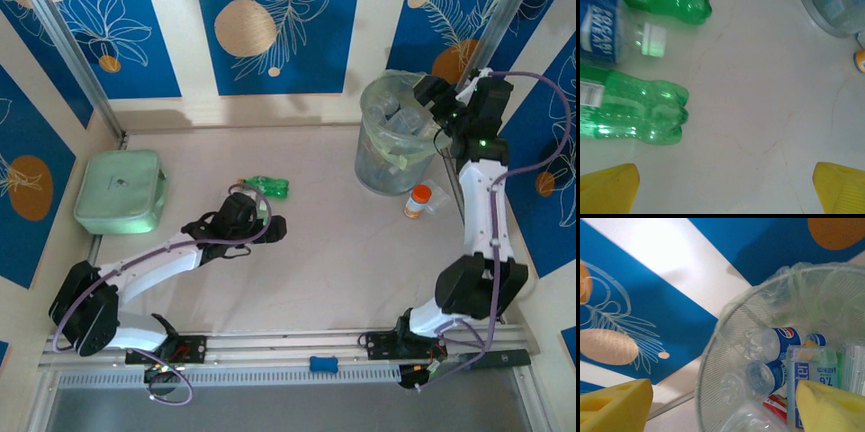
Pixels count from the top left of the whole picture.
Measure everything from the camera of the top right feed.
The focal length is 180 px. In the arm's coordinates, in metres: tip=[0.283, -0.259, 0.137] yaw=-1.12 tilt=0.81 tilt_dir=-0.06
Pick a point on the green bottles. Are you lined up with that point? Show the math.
Green bottles: pixel (638, 111)
Where the gripper would land if it went straight down: (677, 160)
Error right in the image: about -0.045 m
Error up in the image: about 0.042 m
Image right, in the arm's axes = (cos(yaw), sin(yaw)) = (cos(-1.12), sin(-1.12)) = (0.436, -0.900)
Image up, in the arm's axes = (-sin(yaw), cos(yaw)) = (0.900, 0.436)
Move = error right * image right + error up * image up = -0.045 * (0.436, -0.900) + 0.042 * (0.900, 0.436) = (0.018, 0.059) m
Goal = tip + move = (0.283, -0.259) + (0.018, 0.059) = (0.301, -0.200) m
Length of the move = sqrt(0.018^2 + 0.059^2) = 0.062 m
Lined up (within 0.02 m)? 0.062 >= 0.02, so no
